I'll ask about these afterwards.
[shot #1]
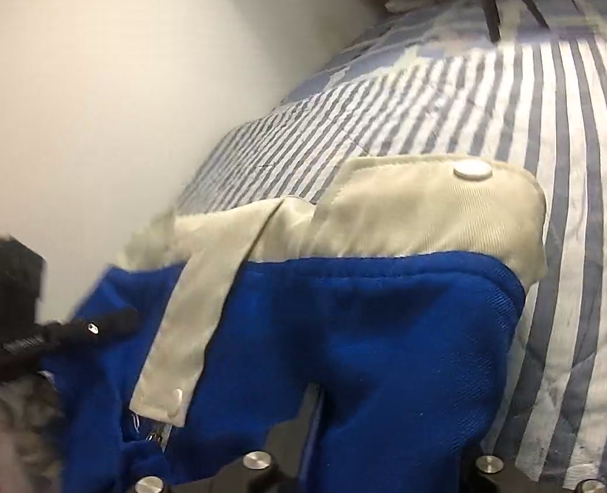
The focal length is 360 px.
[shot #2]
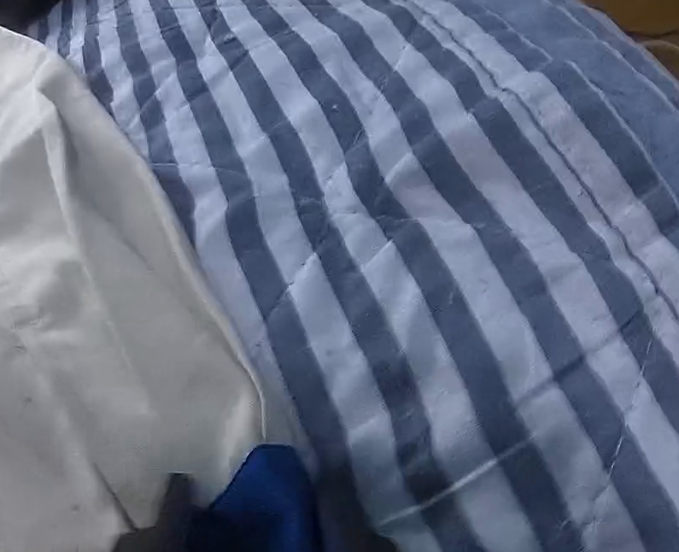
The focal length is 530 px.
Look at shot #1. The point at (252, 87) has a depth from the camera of seventy centimetres.
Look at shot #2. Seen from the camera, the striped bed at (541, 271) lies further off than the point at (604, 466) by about three centimetres.
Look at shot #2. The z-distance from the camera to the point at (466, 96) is eighteen centimetres.
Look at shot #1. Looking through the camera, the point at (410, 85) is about thirty-eight centimetres away.
